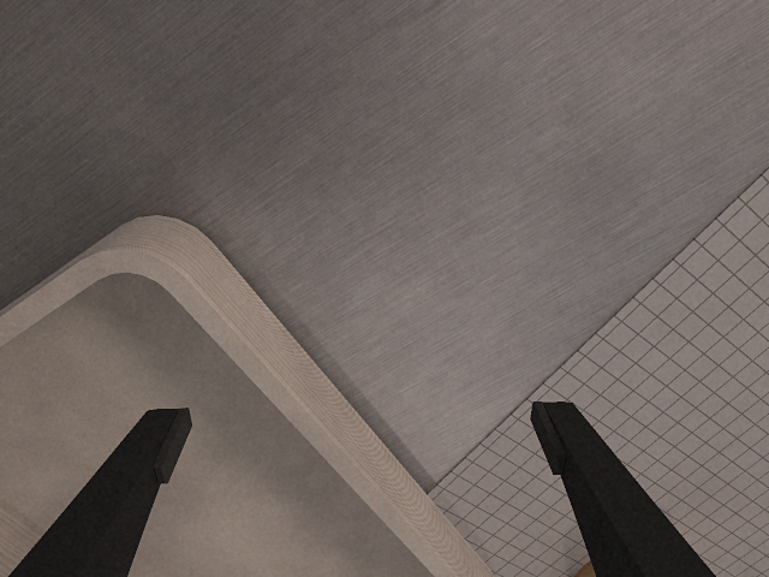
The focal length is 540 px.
Q: Please say distance from gripper finger tip until the tray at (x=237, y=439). [centimetres] Digits only.
A: 13.2
Q: how should u move the fingers to reach the point at (x=737, y=457) (side, height, depth)
[centimetres]
A: right 17.9, down 10.7, forward 9.1
Q: What does the arm have to do, in the gripper's frame, to bring its fingertips to the point at (x=745, y=434)? [centimetres]
A: right 17.9, down 9.2, forward 9.1
Q: Teleop check — nudging the hand 4 cm forward, would it still be short of the point at (x=629, y=340)? Reply YES or NO.
A: YES
